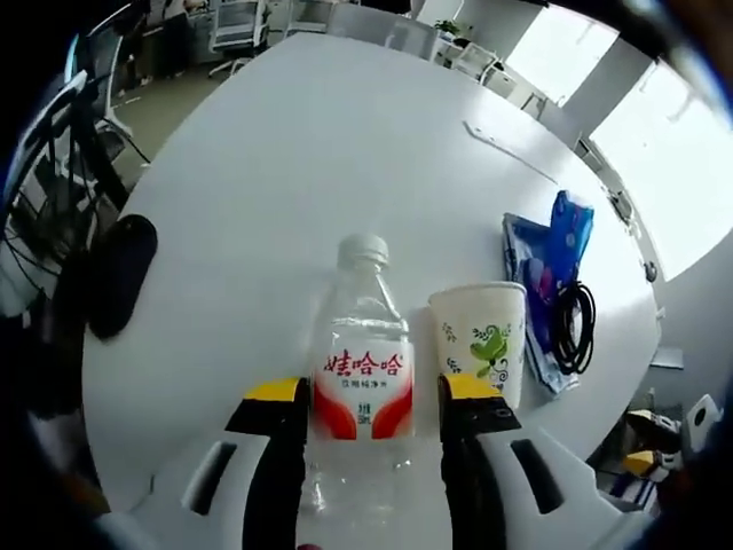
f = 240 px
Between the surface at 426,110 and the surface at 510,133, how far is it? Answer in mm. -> Approx. 285 mm
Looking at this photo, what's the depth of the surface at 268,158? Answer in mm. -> Approx. 200 mm
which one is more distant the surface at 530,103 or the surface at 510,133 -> The surface at 530,103
